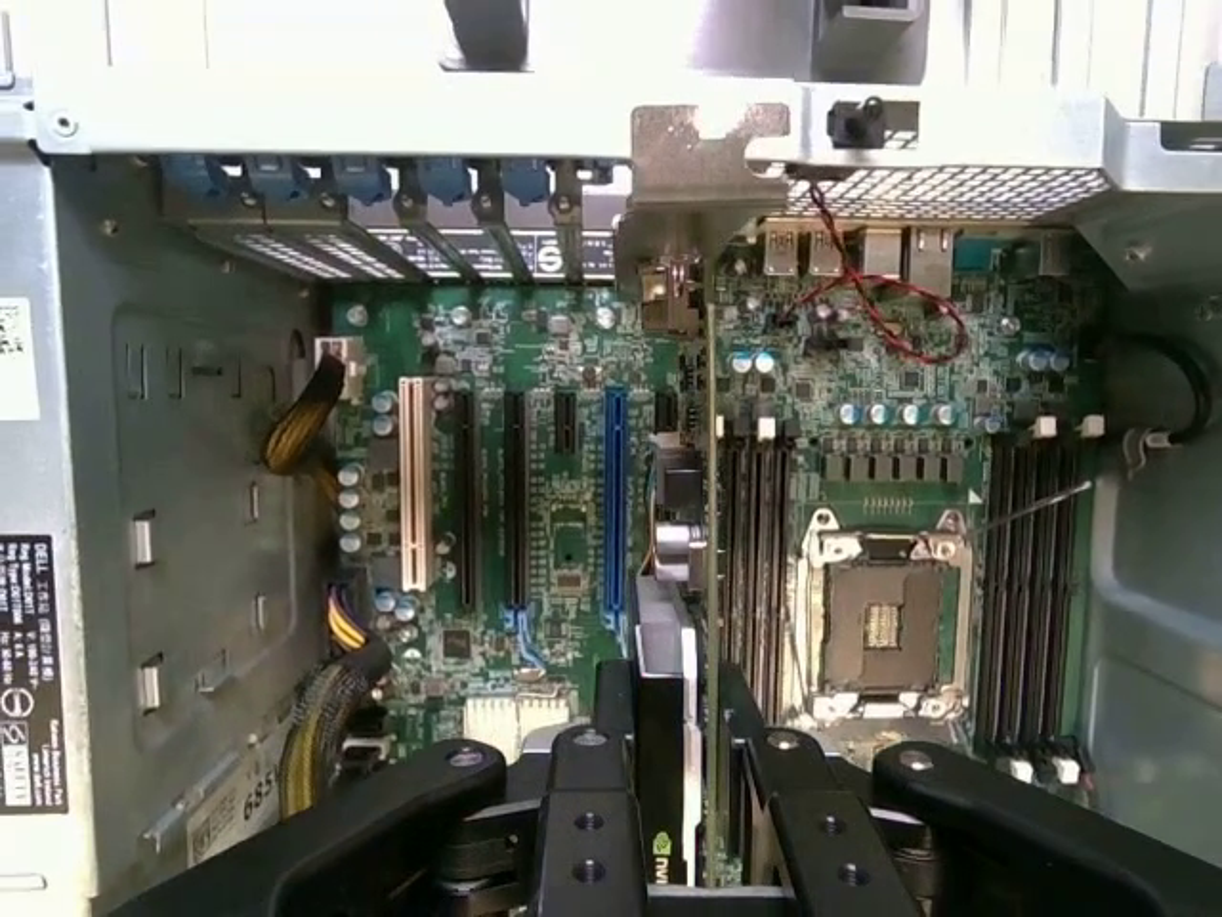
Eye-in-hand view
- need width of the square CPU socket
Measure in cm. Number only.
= 4.9
